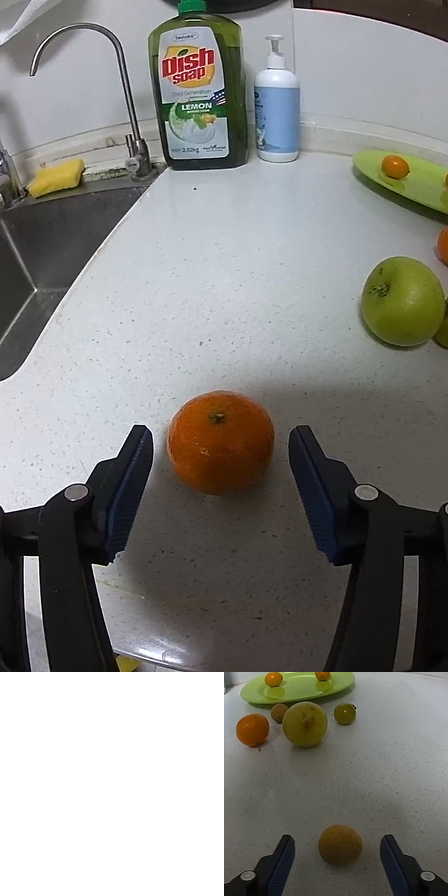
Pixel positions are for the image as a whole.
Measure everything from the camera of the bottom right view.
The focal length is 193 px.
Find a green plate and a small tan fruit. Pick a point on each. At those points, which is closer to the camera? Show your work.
Green plate: at (297, 692), depth: about 31.3 cm
Small tan fruit: at (340, 844), depth: about 11.6 cm
Depths: 11.6 < 31.3
Closer: small tan fruit
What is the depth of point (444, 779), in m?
0.18
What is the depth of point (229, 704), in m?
0.32
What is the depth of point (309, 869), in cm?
12.5
